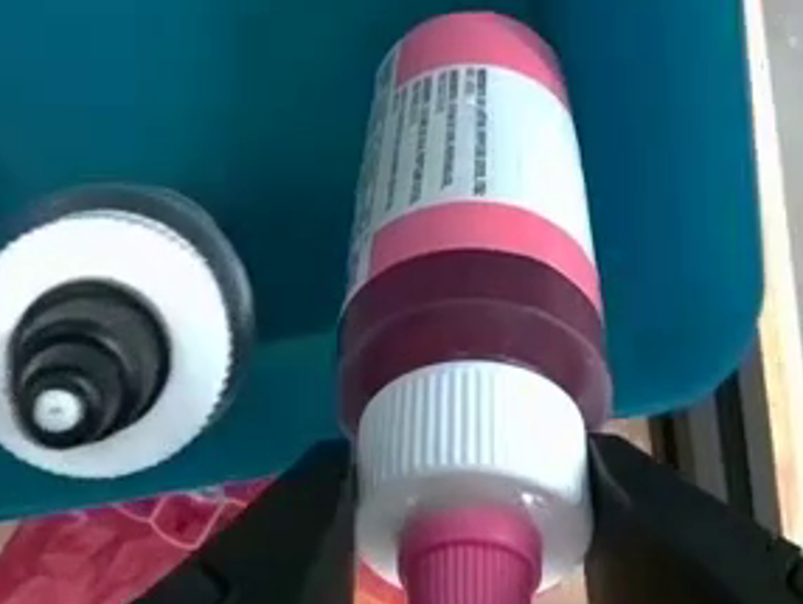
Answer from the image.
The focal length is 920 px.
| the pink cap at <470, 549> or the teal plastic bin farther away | teal plastic bin |
